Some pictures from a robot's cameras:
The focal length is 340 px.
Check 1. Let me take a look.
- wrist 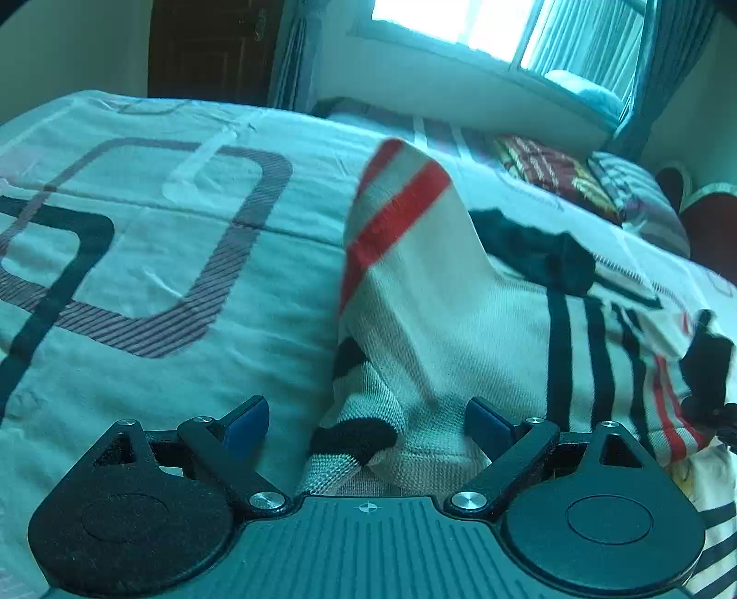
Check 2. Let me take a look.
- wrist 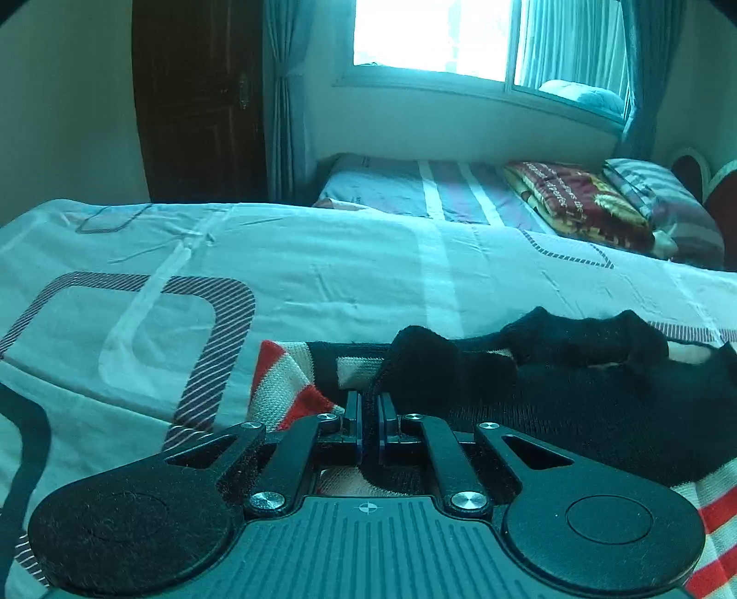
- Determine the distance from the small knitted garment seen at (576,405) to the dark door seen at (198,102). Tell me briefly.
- Estimated: 2.010 m.
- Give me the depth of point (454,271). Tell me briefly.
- Somewhere near 0.285 m.
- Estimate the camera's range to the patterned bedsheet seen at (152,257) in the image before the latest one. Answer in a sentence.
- It's 0.197 m away.
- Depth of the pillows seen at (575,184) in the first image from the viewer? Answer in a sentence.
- That's 1.152 m.
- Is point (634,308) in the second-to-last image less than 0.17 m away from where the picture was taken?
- No
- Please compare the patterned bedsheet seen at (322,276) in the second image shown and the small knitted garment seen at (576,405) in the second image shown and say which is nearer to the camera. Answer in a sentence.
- The small knitted garment is nearer the lens.
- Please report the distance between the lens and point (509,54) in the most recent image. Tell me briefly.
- Estimated at 1.274 m.
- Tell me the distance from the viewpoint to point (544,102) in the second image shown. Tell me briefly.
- About 1.360 m from the camera.
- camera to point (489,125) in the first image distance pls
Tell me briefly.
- 1.580 m, roughly.
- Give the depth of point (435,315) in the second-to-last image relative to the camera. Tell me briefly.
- Approximately 0.176 m.
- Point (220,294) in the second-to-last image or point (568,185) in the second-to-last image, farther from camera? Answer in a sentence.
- I'd go with point (568,185) in the second-to-last image.
